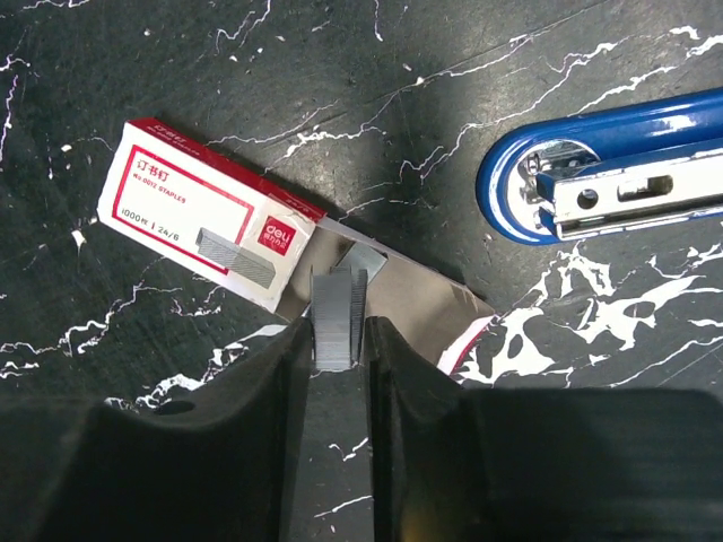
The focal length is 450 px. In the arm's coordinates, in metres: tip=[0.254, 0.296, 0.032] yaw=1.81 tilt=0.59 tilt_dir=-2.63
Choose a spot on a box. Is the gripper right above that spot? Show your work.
Box: at (179, 198)
Where the gripper would land: (338, 325)
Error right in the image ~ -0.052 m
Error up in the image ~ 0.040 m
Image right, in the arm's axes = (cos(yaw), sin(yaw)) = (cos(1.81), sin(1.81)) = (-0.237, 0.972)
Image up, in the arm's axes = (-sin(yaw), cos(yaw)) = (-0.972, -0.237)
Move = error right * image right + error up * image up = -0.052 * (-0.237, 0.972) + 0.040 * (-0.972, -0.237) = (-0.027, -0.060) m
Goal = tip + move = (0.254, 0.296) + (-0.027, -0.060) = (0.227, 0.236) m
Length of the move = sqrt((-0.027)**2 + (-0.060)**2) = 0.066 m
Lined up (within 0.02 m)? 0.066 >= 0.02, so no
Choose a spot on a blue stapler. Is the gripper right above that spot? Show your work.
Blue stapler: at (630, 168)
Where the gripper would land: (338, 325)
Error right in the image ~ 0.076 m
Error up in the image ~ 0.055 m
Image right, in the arm's axes = (cos(yaw), sin(yaw)) = (cos(1.81), sin(1.81)) = (-0.237, 0.972)
Image up, in the arm's axes = (-sin(yaw), cos(yaw)) = (-0.972, -0.237)
Move = error right * image right + error up * image up = 0.076 * (-0.237, 0.972) + 0.055 * (-0.972, -0.237) = (-0.071, 0.061) m
Goal = tip + move = (0.254, 0.296) + (-0.071, 0.061) = (0.183, 0.357) m
Length of the move = sqrt((-0.071)**2 + 0.061**2) = 0.094 m
Lined up (within 0.02 m)? 0.094 >= 0.02, so no
